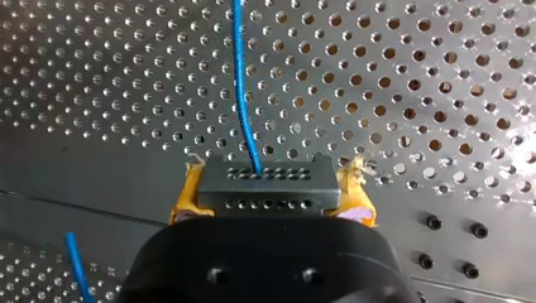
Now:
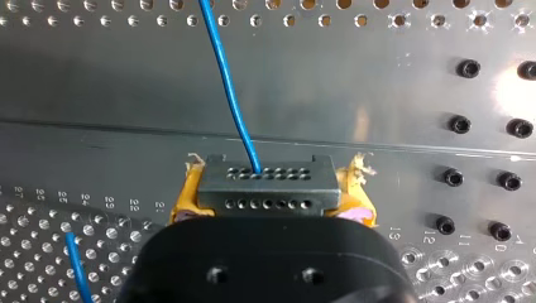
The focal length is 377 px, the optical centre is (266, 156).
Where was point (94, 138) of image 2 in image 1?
[143, 229]
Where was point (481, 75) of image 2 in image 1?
[442, 227]
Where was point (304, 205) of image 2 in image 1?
moved
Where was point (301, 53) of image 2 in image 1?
hidden
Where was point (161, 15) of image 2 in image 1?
[208, 149]
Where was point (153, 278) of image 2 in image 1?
on the gripper
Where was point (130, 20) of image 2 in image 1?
[185, 149]
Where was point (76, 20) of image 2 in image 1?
[144, 143]
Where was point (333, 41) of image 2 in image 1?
hidden
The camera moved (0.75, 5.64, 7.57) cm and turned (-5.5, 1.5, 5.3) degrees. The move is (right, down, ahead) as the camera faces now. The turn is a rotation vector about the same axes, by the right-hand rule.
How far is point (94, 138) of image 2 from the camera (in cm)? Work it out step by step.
In image 1: (143, 229)
Lens distortion: small
Corrected for the turn = (143, 229) rotated by (5.5, -1.5, -5.3) degrees = (140, 204)
Shift in y = 204 − 138 = 66 px
Pixels from centre = 204 − 156 = 48 px
Depth = (focal length × move down − pixels from centre × move ahead) ÷ shift = (377 × 5.64 − 48 × 7.57) ÷ 66 = (2126.28 − 363.36) ÷ 66 = 1762.92 ÷ 66 = 26.7 cm
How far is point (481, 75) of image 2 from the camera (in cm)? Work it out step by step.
In image 1: (442, 227)
Lens distortion: small
Corrected for the turn = (442, 227) rotated by (5.5, -1.5, -5.3) degrees = (432, 174)
Shift in y = 174 − 75 = 99 px
Pixels from centre = 174 − 156 = 18 px
Depth = (focal length × move down − pixels from centre × move ahead) ÷ shift = (377 × 5.64 − 18 × 7.57) ÷ 99 = (2126.28 − 136.26) ÷ 99 = 1990.02 ÷ 99 = 20.1 cm
